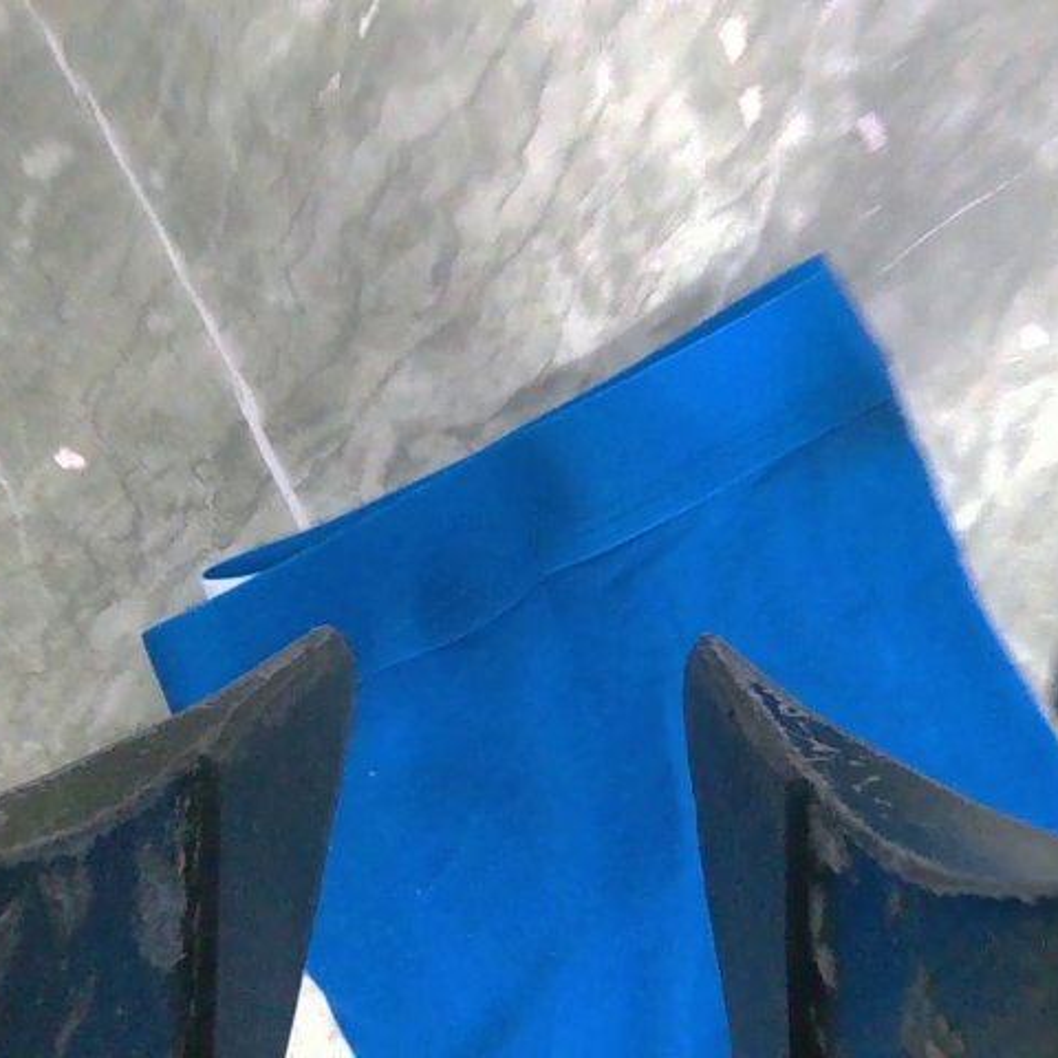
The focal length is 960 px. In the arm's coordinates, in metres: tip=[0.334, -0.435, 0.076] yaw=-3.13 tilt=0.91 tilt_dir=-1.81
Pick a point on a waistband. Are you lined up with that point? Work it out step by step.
Waistband: pixel (408, 571)
Where the gripper would land if lowered straight down: (447, 614)
Offset right in the picture ≈ -0.008 m
Offset up in the picture ≈ 0.008 m
Picture right, in the arm's axes = (cos(yaw), sin(yaw)) = (cos(-3.13), sin(-3.13)) = (-1.000, -0.012)
Picture up, in the arm's axes = (-sin(yaw), cos(yaw)) = (0.012, -1.000)
Move = offset right × picture right + offset up × picture up = -0.008 × (-1.000, -0.012) + 0.008 × (0.012, -1.000) = (0.008, -0.008) m
Target = tip + move = (0.334, -0.435) + (0.008, -0.008) = (0.342, -0.443) m
Distance to move = √(0.008² + (-0.008)²) = 0.011 m
Lined up (within 0.02 m)? 0.011 < 0.02, so yes
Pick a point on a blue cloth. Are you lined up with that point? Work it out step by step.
Blue cloth: pixel (708, 501)
Where the gripper would land if lowered straight down: (447, 614)
Offset right in the picture ≈ 0.058 m
Offset up in the picture ≈ 0.024 m
Picture right, in the arm's axes = (cos(yaw), sin(yaw)) = (cos(-3.13), sin(-3.13)) = (-1.000, -0.012)
Picture up, in the arm's axes = (-sin(yaw), cos(yaw)) = (0.012, -1.000)
Move = offset right × picture right + offset up × picture up = 0.058 × (-1.000, -0.012) + 0.024 × (0.012, -1.000) = (-0.058, -0.025) m
Target = tip + move = (0.334, -0.435) + (-0.058, -0.025) = (0.276, -0.460) m
Distance to move = √((-0.058)² + (-0.025)²) = 0.063 m
Lined up (within 0.02 m)? 0.063 ≥ 0.02, so no
